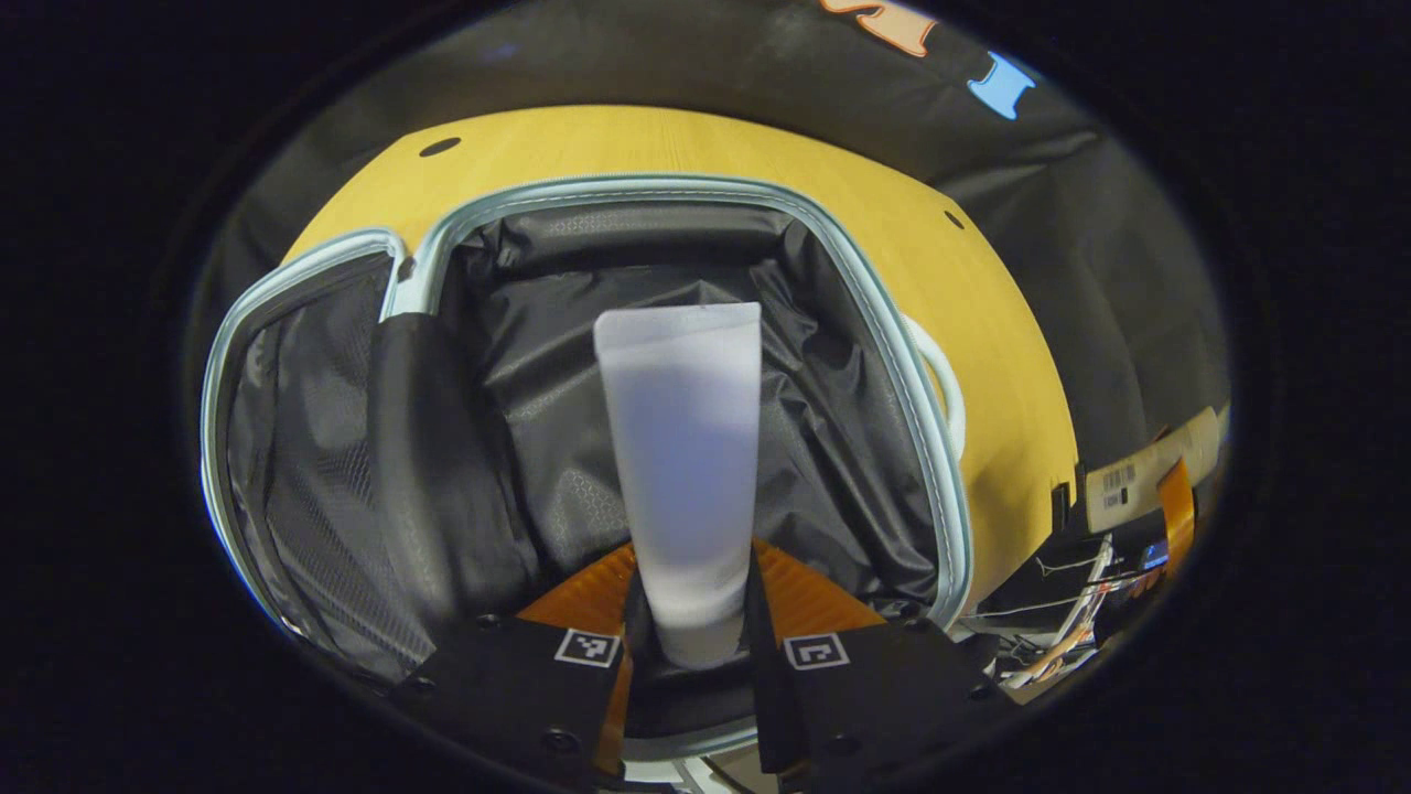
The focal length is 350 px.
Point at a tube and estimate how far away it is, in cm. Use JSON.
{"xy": [684, 462], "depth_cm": 8.7}
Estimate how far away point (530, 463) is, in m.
0.154
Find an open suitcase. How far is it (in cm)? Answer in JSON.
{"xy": [551, 390], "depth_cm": 17.0}
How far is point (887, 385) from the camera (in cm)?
16.3
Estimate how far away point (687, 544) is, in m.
0.095
